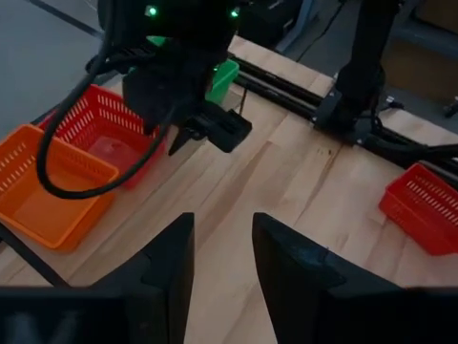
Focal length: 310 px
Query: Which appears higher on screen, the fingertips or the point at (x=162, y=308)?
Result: The fingertips.
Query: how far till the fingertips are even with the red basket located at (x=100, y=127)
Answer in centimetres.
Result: 40.1 cm.
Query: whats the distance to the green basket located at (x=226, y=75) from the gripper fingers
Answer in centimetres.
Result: 41.2 cm.
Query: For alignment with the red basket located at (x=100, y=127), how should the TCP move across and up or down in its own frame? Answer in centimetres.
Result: 17.2 cm to the left, 4.4 cm down.
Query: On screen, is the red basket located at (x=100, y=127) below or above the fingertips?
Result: Above.
